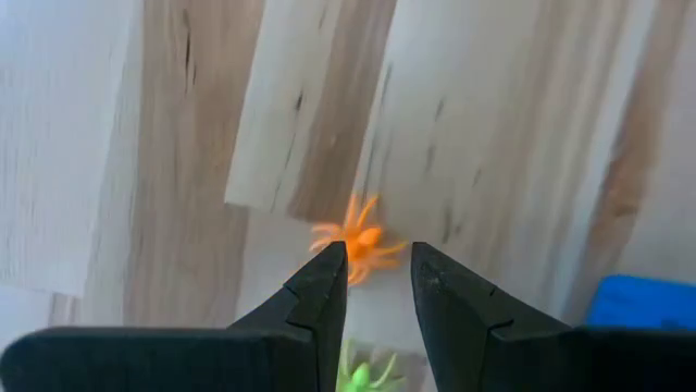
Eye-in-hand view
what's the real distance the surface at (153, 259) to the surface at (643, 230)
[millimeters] Around 180mm
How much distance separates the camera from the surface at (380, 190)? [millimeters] Around 126mm
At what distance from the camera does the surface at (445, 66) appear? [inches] Around 4.8in
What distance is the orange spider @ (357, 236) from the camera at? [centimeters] Around 12.6cm
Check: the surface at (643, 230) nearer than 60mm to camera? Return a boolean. False
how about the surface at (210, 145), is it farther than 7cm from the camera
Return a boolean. True
